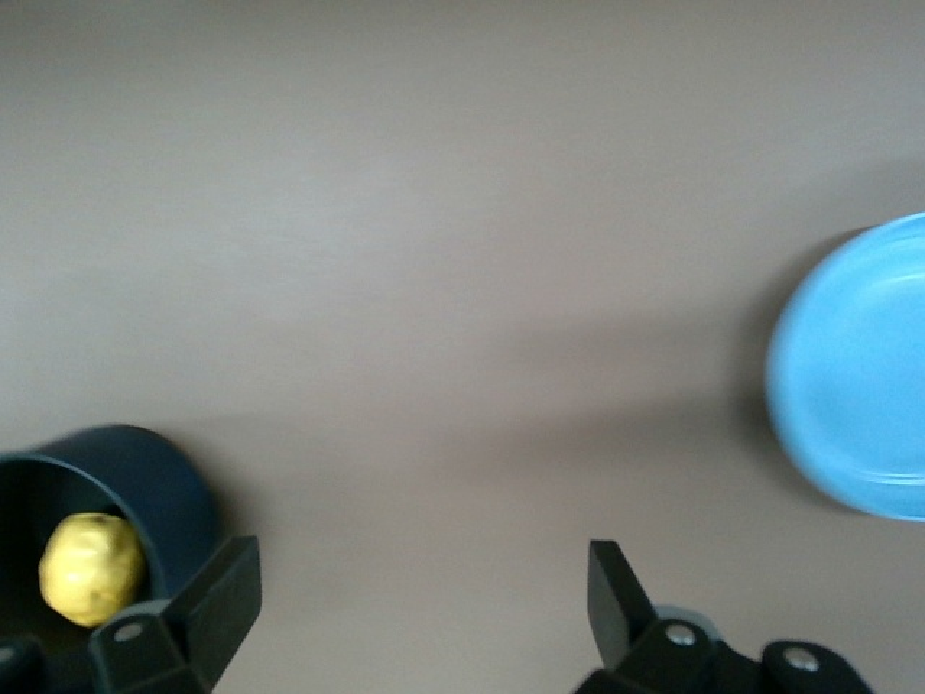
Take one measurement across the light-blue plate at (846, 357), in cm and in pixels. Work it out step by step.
Real span ≈ 16.6 cm
Edges: (845, 245), (845, 502)
Span in pixels = 502 − 245 = 257 px
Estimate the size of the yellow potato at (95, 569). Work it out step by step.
Real span ≈ 6.5 cm
Edges: (45, 549), (137, 586)
Span in pixels = √((137 − 45)² + (586 − 549)²) = 99 px
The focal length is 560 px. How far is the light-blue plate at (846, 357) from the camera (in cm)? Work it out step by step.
Depth = focal length × real span / span in pixels = 560 × 16.6 / 257 = 36.2 cm
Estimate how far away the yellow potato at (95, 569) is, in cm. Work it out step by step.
Depth = focal length × real span / span in pixels = 560 × 6.5 / 99 = 36.8 cm
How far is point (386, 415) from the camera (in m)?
0.41
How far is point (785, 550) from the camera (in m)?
0.39
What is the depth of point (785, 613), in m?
0.40
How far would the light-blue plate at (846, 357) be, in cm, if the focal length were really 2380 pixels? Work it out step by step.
Depth = focal length × real span / span in pixels = 2380 × 16.6 / 257 = 153.7 cm
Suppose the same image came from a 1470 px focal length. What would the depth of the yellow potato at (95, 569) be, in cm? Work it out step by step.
Depth = focal length × real span / span in pixels = 1470 × 6.5 / 99 = 96.5 cm
